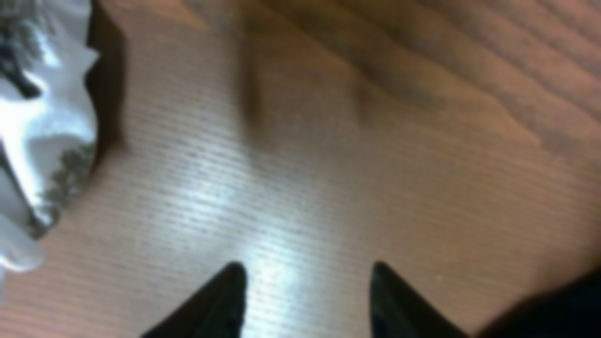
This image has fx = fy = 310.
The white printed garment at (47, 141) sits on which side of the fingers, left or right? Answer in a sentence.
The white printed garment at (47, 141) is positioned to the gripper's left.
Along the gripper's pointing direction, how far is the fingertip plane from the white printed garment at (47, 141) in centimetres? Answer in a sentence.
Depth-wise, along the approach, the white printed garment at (47, 141) lies in front of the fingers by 1.8 cm.
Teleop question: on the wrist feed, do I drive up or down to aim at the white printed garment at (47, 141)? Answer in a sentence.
In the wrist camera image, pointing straight at the white printed garment at (47, 141) requires the gripper to move up.
